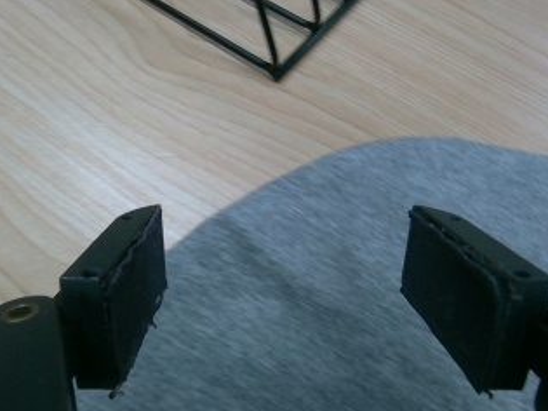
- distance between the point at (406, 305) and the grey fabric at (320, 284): 2.9 centimeters
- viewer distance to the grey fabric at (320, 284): 12.4 centimeters
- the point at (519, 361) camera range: 6.9 centimeters
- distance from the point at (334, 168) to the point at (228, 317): 6.6 centimeters
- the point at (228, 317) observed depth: 11.6 centimeters
